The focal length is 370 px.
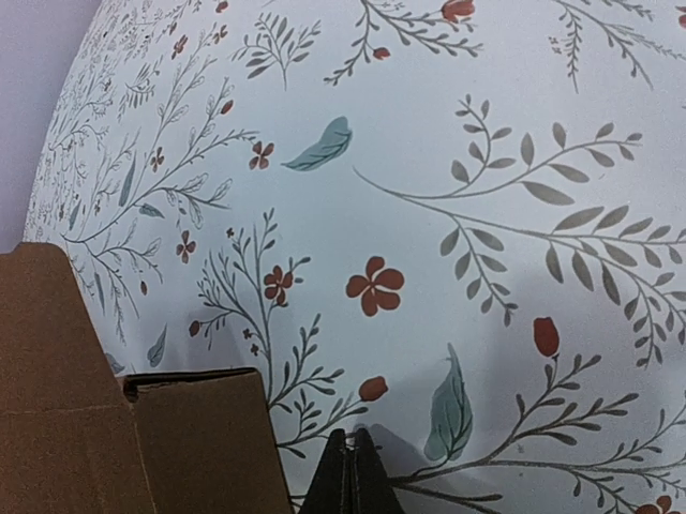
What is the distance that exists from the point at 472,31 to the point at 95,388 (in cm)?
14.5

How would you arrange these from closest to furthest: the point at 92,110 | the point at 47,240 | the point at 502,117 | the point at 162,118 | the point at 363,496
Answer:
the point at 363,496, the point at 502,117, the point at 162,118, the point at 92,110, the point at 47,240

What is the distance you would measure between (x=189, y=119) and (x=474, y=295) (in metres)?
0.156

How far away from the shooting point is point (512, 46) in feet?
0.285

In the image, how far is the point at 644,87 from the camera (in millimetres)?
67

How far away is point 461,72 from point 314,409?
11.2 cm

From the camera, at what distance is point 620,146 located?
7.1cm

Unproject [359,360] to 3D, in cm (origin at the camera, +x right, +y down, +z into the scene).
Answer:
(0.4, 3.0, 10.2)

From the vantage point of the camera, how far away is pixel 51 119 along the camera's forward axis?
39.1 cm

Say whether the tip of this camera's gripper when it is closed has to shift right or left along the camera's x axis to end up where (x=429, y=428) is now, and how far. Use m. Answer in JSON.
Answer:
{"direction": "right", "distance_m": 0.022}

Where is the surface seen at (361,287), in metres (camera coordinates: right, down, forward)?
(0.005, 0.009, 0.104)

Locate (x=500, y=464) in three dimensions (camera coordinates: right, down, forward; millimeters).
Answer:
(40, 54, 77)

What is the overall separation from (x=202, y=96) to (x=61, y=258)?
0.114m

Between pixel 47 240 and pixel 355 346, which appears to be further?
pixel 47 240

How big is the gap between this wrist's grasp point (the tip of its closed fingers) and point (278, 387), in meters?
0.034

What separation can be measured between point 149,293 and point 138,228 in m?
0.039

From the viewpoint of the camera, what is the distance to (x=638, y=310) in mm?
66

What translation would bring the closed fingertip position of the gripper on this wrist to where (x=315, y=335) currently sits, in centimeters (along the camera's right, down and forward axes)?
(-1.0, -2.8, 1.7)

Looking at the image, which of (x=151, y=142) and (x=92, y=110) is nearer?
(x=151, y=142)

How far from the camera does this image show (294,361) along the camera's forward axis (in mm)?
114

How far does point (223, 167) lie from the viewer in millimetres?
143

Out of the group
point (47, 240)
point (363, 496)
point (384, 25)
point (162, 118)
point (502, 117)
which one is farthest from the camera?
point (47, 240)

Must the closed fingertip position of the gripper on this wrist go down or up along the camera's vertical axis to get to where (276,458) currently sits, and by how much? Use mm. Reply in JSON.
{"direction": "down", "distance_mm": 18}

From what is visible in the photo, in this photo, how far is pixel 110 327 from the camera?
0.188m

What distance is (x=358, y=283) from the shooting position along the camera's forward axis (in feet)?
0.344

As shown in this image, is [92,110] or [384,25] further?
[92,110]

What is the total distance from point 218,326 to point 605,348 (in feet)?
0.420
